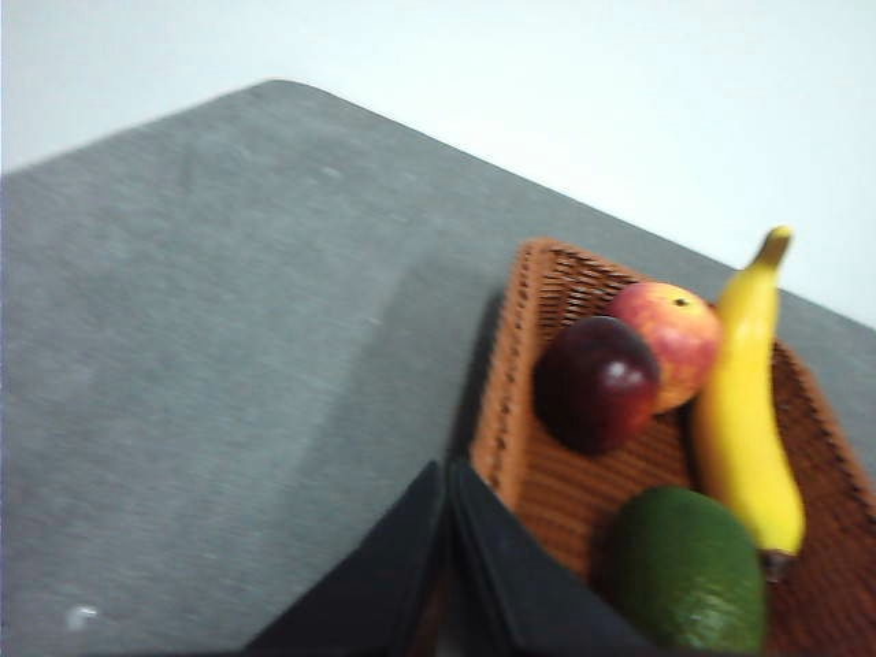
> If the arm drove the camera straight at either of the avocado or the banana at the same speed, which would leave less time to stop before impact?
the avocado
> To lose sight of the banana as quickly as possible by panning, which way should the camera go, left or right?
left
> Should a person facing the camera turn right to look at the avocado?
no
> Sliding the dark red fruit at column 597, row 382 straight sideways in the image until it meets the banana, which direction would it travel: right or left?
right
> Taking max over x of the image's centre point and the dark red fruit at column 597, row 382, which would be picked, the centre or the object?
the object
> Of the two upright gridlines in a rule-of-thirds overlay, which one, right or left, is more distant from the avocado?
left
